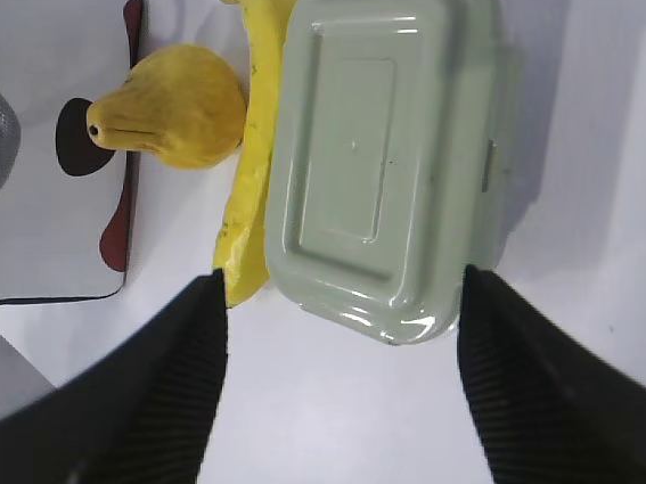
offset to the lunch box at pixel (383, 141), gripper frame = 0.019 metres right / 0.002 metres up / 0.102 metres forward
sideways move to the banana at pixel (253, 153) = 0.042 metres left
remaining fingertip advance to the banana at pixel (253, 153) = 0.178 metres
